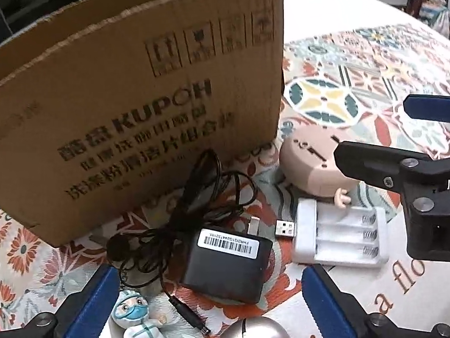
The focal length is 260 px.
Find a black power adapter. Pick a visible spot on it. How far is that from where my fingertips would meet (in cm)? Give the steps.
Where the fingertips would meet: at (209, 264), depth ~ 13.1 cm
Black power adapter: at (226, 261), depth ~ 15.4 cm
Ahead = object depth - fingertip depth = 15.4 - 13.1 = 2.3 cm
Right of the fingertips ~ 1.0 cm
Down from the fingertips ~ 0.4 cm
Distance = sqrt(ahead**2 + right**2 + down**2) = sqrt(2.3**2 + 1.0**2 + 0.4**2) = 2.5 cm
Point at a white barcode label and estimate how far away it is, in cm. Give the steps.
Position in the image: (214, 240)
Edges: (199, 237), (258, 250)
Span in the image = sqrt((258 - 199)**2 + (250 - 237)**2) = 60 px
Actual span ~ 3.7 cm
Distance = focal length * actual span / span in the image = 260 * 3.7 / 60 = 16.0 cm
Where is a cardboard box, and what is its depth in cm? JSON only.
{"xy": [91, 114], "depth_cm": 12.8}
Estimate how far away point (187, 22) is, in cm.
11.3
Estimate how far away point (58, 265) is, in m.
0.20
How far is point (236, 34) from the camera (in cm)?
13.1
